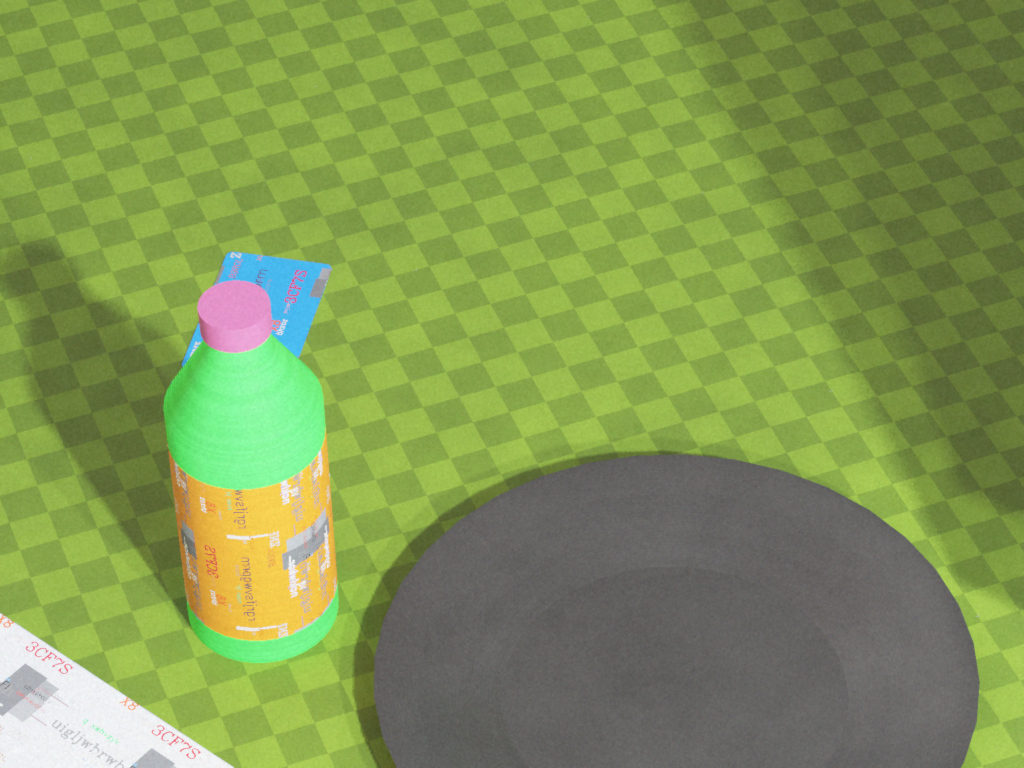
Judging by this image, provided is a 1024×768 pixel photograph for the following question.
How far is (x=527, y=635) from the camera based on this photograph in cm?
152.7

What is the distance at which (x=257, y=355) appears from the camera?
142.5cm

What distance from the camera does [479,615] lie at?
60.14 inches

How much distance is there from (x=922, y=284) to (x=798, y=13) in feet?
0.726

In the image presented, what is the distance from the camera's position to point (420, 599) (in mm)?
1525

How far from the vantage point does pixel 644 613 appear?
1.535m

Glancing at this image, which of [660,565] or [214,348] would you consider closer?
[214,348]

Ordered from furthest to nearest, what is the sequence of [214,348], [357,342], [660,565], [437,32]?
[437,32] > [357,342] > [660,565] > [214,348]

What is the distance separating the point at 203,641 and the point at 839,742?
28.6 cm

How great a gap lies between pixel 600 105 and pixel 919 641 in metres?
0.409

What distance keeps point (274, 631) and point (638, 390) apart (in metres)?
0.237

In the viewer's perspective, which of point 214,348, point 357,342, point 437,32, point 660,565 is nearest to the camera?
point 214,348

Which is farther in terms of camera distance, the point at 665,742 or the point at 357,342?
the point at 357,342

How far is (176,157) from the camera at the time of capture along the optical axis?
177.1 centimetres

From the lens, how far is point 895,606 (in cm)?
152.3

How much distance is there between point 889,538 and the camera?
5.068 feet

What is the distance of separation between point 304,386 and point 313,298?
0.817 feet

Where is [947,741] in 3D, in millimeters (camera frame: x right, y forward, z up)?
(185, 1461, -152)

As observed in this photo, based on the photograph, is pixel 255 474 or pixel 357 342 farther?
pixel 357 342

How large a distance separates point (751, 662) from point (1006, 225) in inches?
12.77

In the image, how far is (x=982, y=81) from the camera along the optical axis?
1.805 m

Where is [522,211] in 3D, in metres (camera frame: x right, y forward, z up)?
(0.005, 1.736, 0.087)

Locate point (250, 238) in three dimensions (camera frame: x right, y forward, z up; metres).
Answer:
(-0.131, 1.725, 0.073)
